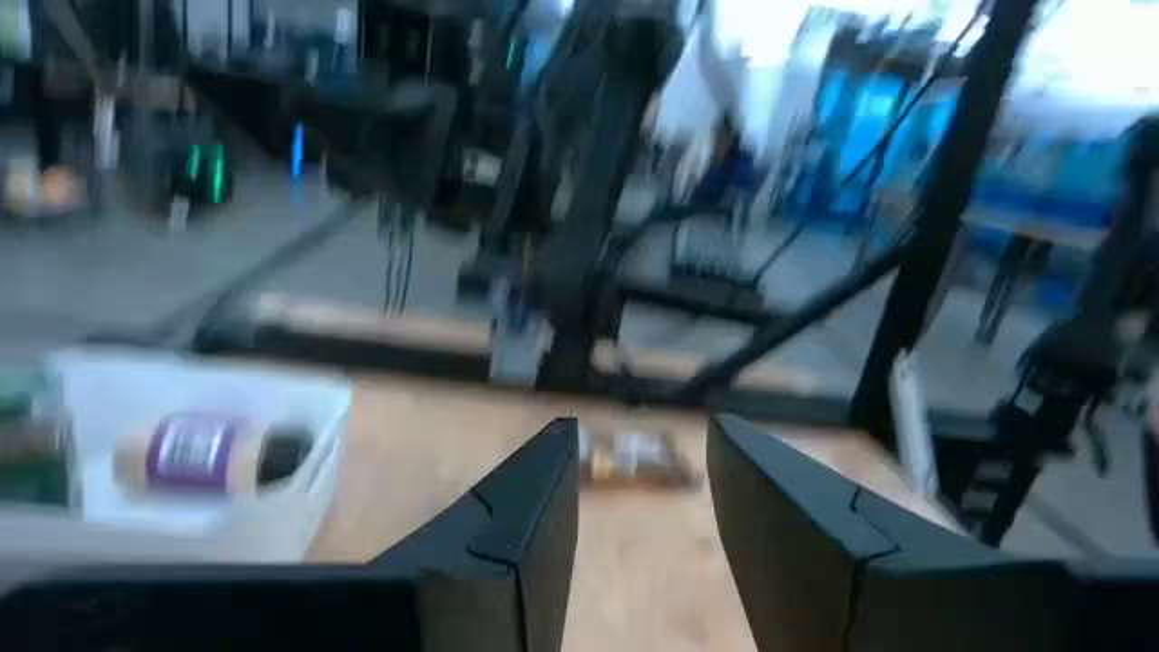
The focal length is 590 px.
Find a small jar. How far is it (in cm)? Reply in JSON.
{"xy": [38, 446], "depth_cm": 30.6}
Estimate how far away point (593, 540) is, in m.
0.434
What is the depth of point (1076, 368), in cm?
67.6
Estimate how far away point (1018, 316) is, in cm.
419.9
